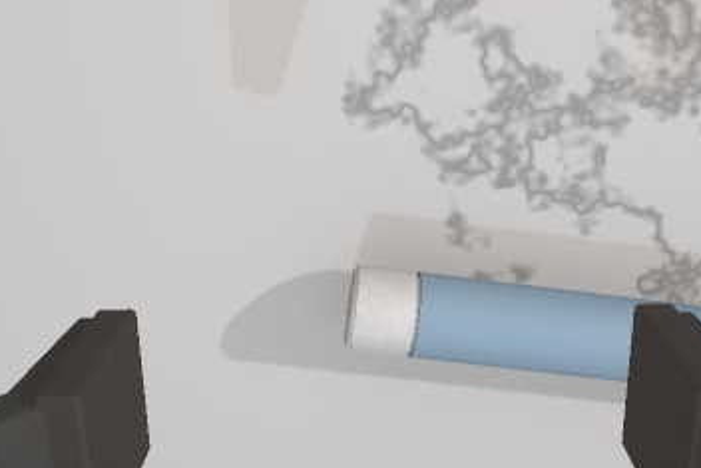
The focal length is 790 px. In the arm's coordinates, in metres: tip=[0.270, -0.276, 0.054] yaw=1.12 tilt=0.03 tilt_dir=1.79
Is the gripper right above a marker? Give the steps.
Marker: at (604, 335)
Going straight down, the gripper lands at: (374, 241)
Offset right in the image ≈ 0.049 m
Offset up in the image ≈ -0.016 m
Image right, in the arm's axes = (cos(yaw), sin(yaw)) = (cos(1.12), sin(1.12)) = (0.436, 0.900)
Image up, in the arm's axes = (-sin(yaw), cos(yaw)) = (-0.900, 0.436)
Move = offset right × image right + offset up × image up = 0.049 × (0.436, 0.900) + (-0.016) × (-0.900, 0.436) = (0.036, 0.037) m
Goal = tip + move = (0.270, -0.276) + (0.036, 0.037) = (0.306, -0.239) m
Length of the move = √(0.036² + 0.037²) = 0.052 m
Lined up (within 0.02 m)? 0.052 ≥ 0.02, so no
